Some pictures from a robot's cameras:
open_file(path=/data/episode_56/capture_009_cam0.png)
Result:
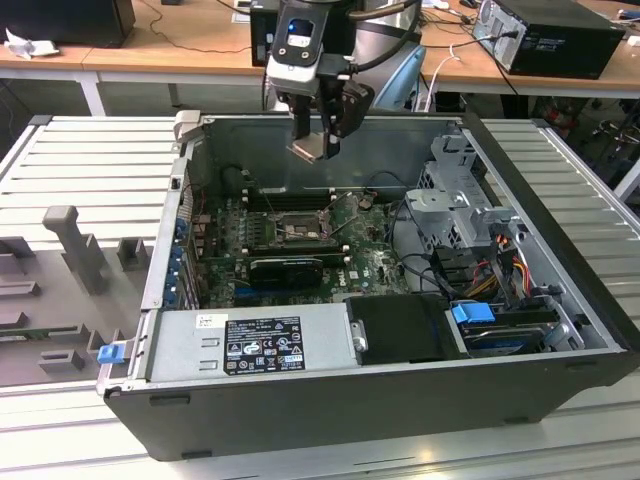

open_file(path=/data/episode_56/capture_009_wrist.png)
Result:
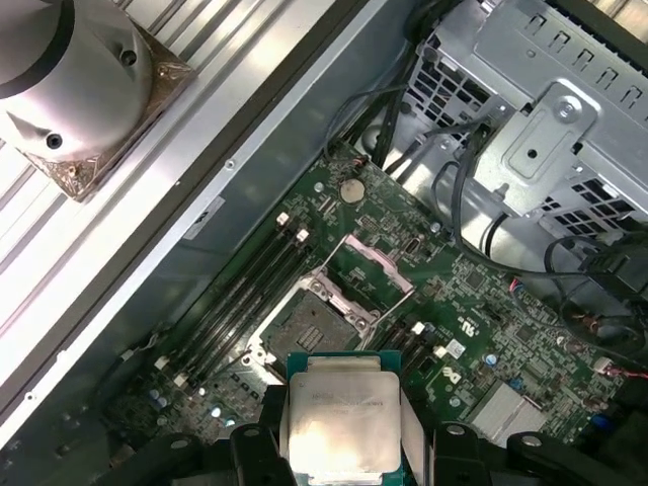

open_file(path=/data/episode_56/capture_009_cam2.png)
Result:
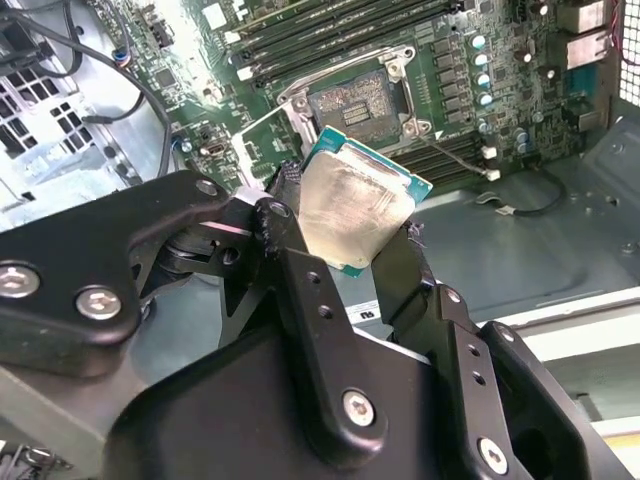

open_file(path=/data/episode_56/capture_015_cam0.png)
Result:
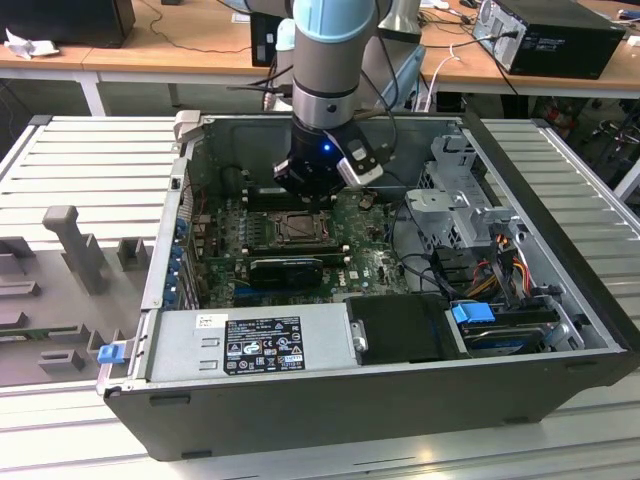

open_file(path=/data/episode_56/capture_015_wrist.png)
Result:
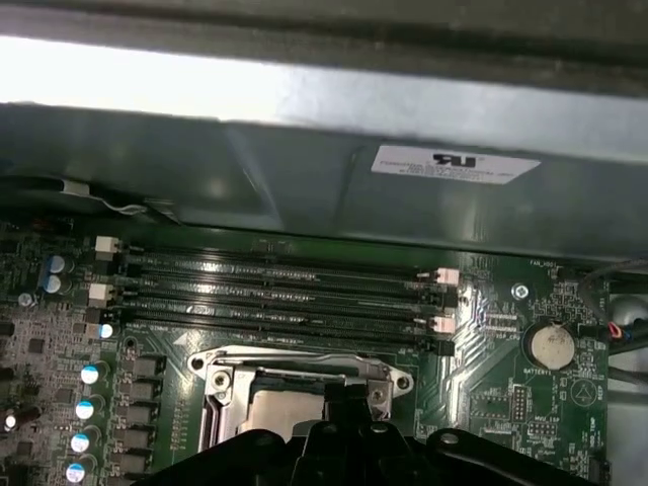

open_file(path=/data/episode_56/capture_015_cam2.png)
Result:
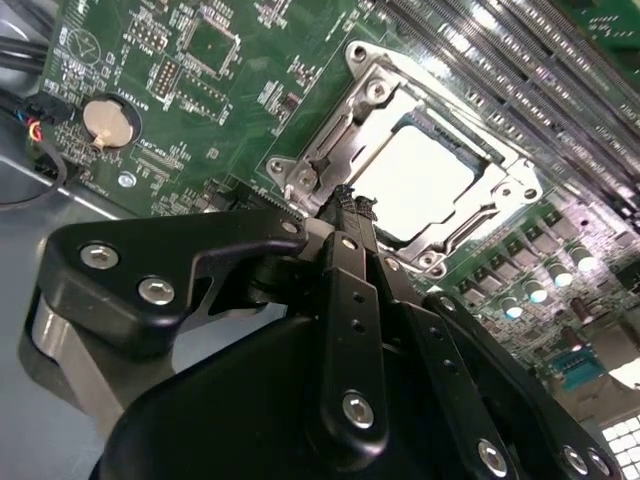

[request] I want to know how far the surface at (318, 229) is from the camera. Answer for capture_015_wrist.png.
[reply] I'd estimate 16.8 cm.
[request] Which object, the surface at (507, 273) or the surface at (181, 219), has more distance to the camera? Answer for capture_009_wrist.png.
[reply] The surface at (507, 273) is the farther one.
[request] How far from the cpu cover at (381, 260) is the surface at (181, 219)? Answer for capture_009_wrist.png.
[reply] Just about 18.2 cm.
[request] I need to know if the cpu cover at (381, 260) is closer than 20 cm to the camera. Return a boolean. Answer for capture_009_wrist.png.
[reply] false
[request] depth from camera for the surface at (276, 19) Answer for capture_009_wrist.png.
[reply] Maybe 36.9 cm.
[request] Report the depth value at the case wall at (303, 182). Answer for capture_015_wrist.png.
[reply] 10.4 cm or so.
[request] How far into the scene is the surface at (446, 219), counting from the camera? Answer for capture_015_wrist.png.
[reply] The surface at (446, 219) sits about 12.9 cm away.
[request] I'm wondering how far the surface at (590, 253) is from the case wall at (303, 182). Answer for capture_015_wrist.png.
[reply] Roughly 13.4 cm.
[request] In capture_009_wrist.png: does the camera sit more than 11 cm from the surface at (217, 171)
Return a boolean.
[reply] true
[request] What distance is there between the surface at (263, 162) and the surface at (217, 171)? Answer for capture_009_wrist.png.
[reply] About 5.0 cm, straight-line.
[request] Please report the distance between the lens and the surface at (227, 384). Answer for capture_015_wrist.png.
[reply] Depth: 17.7 cm.
